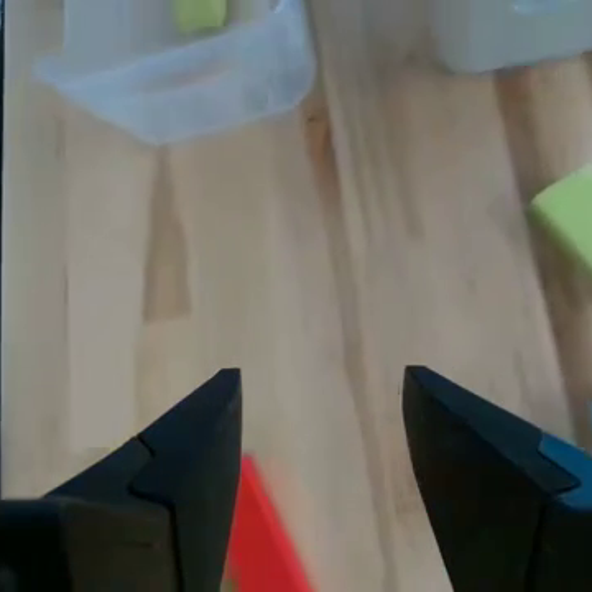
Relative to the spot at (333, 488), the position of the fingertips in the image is higher.
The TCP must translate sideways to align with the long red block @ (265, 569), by 1.7 cm to the left.
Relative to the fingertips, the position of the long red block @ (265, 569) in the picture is lower.
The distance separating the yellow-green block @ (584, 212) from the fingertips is 19.9 cm.
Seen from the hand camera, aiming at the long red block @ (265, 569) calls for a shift down.
